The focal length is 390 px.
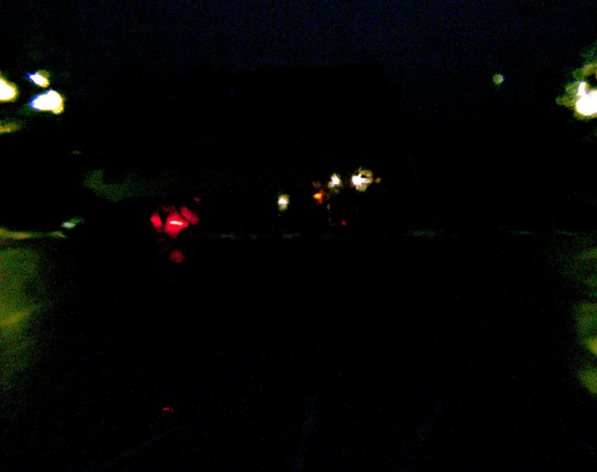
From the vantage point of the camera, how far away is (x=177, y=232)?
13.2 m

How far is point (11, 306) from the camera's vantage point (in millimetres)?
6272

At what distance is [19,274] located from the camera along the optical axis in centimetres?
863

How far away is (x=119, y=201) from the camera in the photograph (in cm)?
2035

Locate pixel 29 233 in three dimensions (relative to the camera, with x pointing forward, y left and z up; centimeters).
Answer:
(1841, 1234, 21)

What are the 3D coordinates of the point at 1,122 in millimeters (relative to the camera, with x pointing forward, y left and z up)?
(23623, 17921, 6921)

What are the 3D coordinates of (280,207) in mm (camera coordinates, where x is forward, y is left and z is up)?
(19762, 913, 1501)

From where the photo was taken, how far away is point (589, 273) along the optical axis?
28.2 feet

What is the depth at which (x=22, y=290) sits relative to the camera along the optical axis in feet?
23.8

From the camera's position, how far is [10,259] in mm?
10766

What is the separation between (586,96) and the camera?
25.8 metres

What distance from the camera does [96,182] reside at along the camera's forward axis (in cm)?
2040
